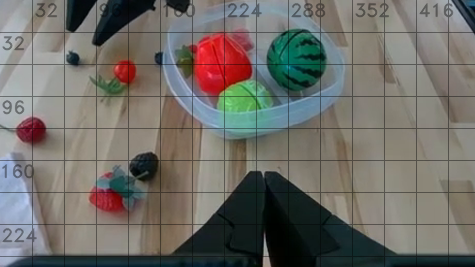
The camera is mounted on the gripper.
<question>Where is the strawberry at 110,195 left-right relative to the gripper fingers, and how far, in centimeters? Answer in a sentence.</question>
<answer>The lateral move that lines the hand up with the strawberry at 110,195 is 11.6 cm to the left.</answer>
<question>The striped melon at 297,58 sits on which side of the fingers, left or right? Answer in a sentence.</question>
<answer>To grasp the striped melon at 297,58, the jaws have to slide right.</answer>
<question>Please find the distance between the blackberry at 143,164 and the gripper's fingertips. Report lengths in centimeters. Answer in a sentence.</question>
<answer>The gap between the jaw tips and the blackberry at 143,164 is about 20.7 cm.</answer>
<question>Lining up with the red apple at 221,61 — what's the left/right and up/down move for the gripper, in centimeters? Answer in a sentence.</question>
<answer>In its own frame, the gripper should go toward the red apple at 221,61 by 2.8 cm to the left and 0.8 cm up.</answer>
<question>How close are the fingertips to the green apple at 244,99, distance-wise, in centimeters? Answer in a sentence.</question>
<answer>The gap between the jaw tips and the green apple at 244,99 is about 19.7 cm.</answer>
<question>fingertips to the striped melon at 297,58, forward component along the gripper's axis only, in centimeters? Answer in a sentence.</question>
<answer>The striped melon at 297,58 lies ahead of the gripper tips, along the gripper axis, by 22.8 cm.</answer>
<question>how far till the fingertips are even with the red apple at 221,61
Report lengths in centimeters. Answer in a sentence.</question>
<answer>Measured along the approach axis, the fingertips are short of the red apple at 221,61 by 23.5 cm.</answer>
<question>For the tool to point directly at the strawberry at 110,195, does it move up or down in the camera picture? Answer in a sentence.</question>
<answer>In the wrist camera image, pointing straight at the strawberry at 110,195 requires the gripper to move down.</answer>
